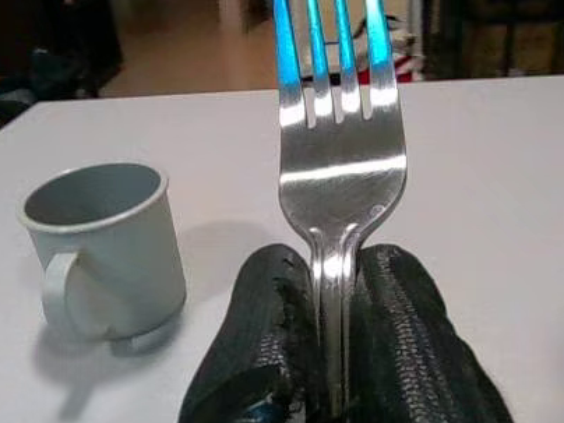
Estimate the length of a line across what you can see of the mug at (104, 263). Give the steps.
Actual span ≈ 10.6 cm
Opposite edges: (88, 166), (117, 338)
Span in pixels = √((117 − 88)² + (338 − 166)²) = 174 px
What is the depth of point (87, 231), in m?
0.284
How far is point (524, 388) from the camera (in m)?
0.278
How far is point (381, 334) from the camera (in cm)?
7.0
